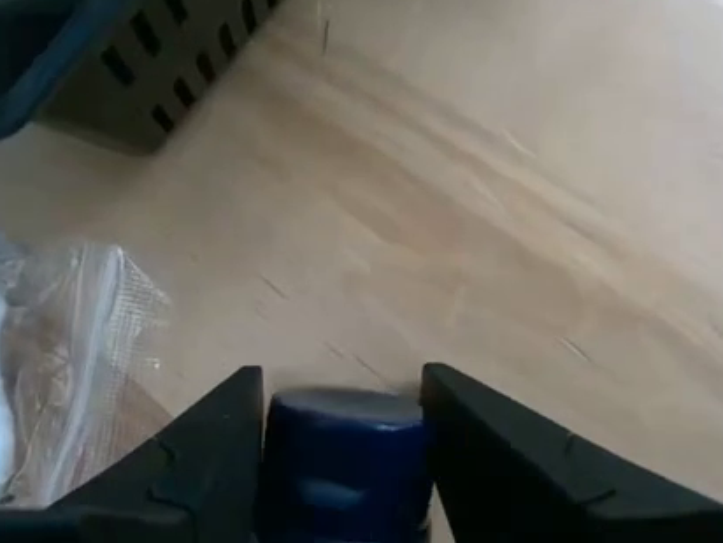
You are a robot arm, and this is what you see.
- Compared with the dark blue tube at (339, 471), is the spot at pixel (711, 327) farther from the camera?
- Yes
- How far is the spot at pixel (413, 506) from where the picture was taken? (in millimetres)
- Around 89 millimetres
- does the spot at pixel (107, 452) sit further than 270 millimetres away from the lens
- No
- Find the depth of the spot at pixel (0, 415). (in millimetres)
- Around 109 millimetres
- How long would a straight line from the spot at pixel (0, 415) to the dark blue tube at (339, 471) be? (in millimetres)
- Around 75 millimetres
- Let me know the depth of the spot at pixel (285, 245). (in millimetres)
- Around 117 millimetres
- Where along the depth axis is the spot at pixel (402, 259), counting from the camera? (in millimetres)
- Around 114 millimetres
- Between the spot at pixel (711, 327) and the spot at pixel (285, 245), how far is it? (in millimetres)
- Around 79 millimetres
